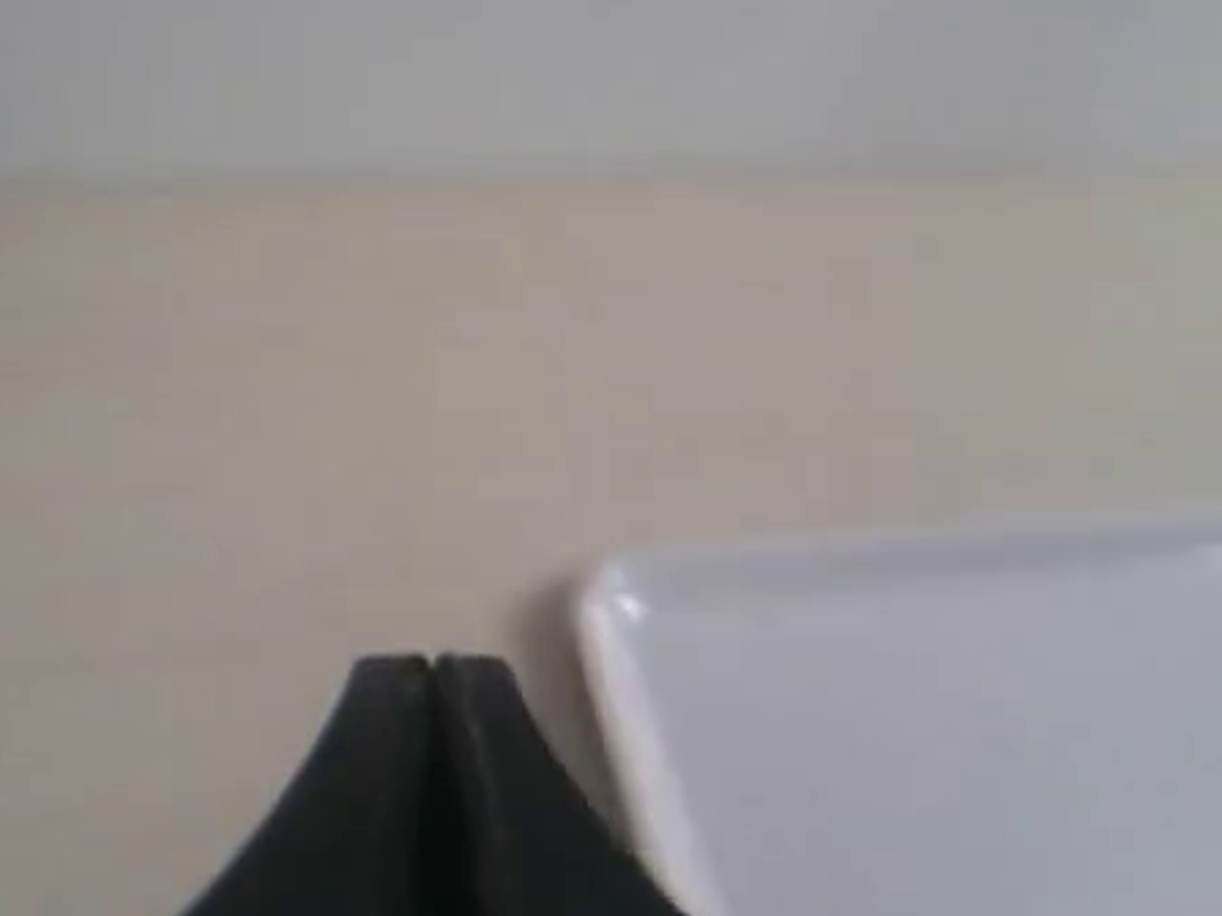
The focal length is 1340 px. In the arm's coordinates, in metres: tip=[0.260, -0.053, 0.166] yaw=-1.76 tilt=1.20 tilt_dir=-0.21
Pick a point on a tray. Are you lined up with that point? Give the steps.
Tray: pixel (654, 624)
Where the gripper would land if lowered straight down: below the image
Gap right in the image ≈ 0.075 m
Gap up in the image ≈ 0.178 m
Image right, in the arm's axes = (cos(yaw), sin(yaw)) = (cos(-1.76), sin(-1.76)) = (-0.188, -0.982)
Image up, in the arm's axes = (-sin(yaw), cos(yaw)) = (0.982, -0.188)
Move = gap right · image right + gap up · image up = 0.075 · (-0.188, -0.982) + 0.178 · (0.982, -0.188) = (0.161, -0.107) m
New position = tip + move = (0.260, -0.053) + (0.161, -0.107) = (0.421, -0.160) m
Distance to move = √(0.161² + (-0.107)²) = 0.193 m
Lined up (within 0.02 m)? 0.193 ≥ 0.02, so no
